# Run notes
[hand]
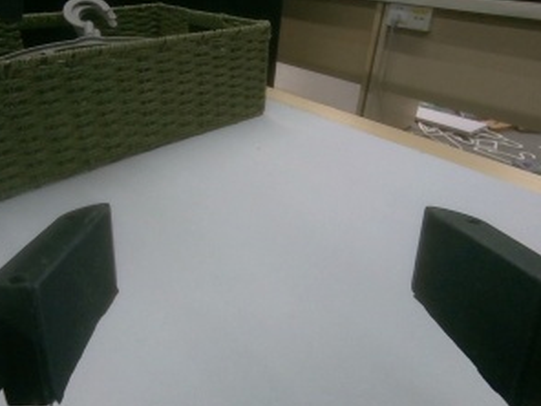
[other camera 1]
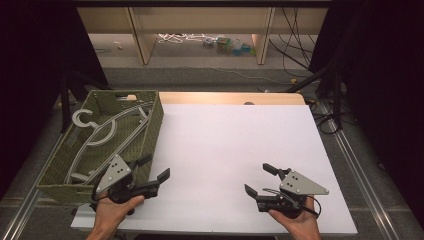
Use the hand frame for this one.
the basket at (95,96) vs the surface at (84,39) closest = basket at (95,96)
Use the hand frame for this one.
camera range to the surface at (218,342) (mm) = 239
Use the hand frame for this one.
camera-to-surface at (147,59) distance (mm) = 394
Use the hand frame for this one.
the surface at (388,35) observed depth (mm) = 1732
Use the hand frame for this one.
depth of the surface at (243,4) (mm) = 1261
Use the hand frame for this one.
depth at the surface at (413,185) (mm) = 419
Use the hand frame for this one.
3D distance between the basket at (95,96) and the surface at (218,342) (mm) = 266
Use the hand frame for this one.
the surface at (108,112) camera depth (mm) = 384
